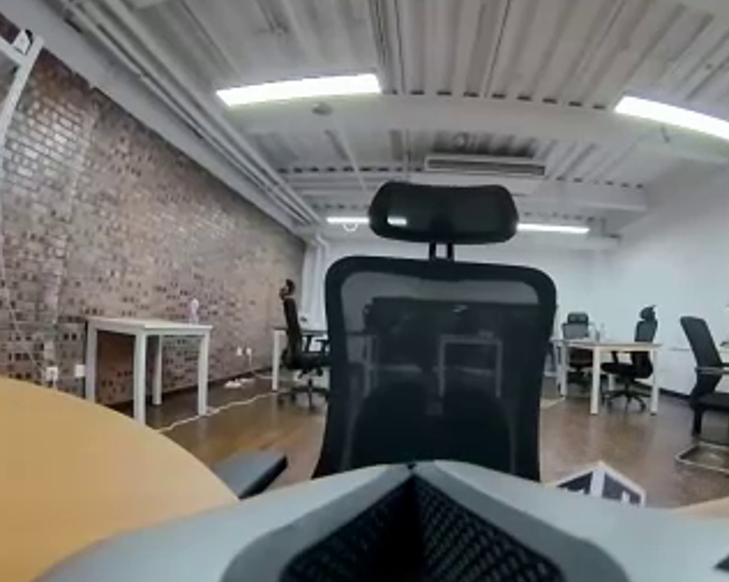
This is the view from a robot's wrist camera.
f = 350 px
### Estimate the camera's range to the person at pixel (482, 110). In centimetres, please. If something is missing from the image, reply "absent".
absent

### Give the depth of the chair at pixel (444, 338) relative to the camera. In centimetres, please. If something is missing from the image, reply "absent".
71 centimeters.

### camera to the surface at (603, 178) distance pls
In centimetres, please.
402 centimeters.

